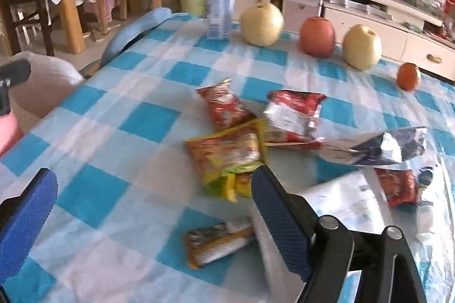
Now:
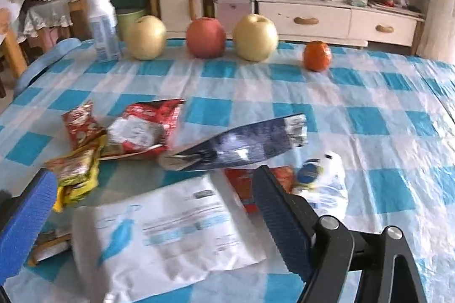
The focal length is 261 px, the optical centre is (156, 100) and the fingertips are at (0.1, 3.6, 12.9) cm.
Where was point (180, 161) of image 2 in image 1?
[346, 155]
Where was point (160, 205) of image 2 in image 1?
[339, 196]
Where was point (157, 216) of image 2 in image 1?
[339, 206]
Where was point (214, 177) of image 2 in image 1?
[367, 173]
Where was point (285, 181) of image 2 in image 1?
[412, 183]
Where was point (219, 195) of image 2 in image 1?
[371, 190]
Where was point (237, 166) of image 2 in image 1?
[382, 165]
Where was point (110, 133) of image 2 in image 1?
[268, 118]
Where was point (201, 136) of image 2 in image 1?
[338, 133]
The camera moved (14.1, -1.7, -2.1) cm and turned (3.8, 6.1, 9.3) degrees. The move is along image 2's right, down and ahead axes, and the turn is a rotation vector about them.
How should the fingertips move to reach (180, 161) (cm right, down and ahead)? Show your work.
In image 1: (346, 155)
Lens distortion: too large to triangulate
Depth ≈ 22.1 cm
Right of the camera = (x - centre x) × depth / focal length = (180 - 156) × 22.1 / 261 = 2.0 cm
Down from the camera = (y - centre y) × depth / focal length = (161 - 100) × 22.1 / 261 = 5.2 cm
Offset = (right, down, depth) - fingertips = (2.0, 5.2, 22.1) - (0.1, 3.6, 12.9) = (1.9, 1.6, 9.2) cm
Between the fingers? no
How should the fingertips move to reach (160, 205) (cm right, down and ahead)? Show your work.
In image 1: (339, 196)
Lens distortion: too large to triangulate
Depth ≈ 19.7 cm
Right of the camera ≈ 0.3 cm
Down from the camera ≈ 8.4 cm
Offset = (right, down, depth) - fingertips = (0.3, 8.4, 19.7) - (0.1, 3.6, 12.9) = (0.2, 4.8, 6.8) cm
Between the fingers? no
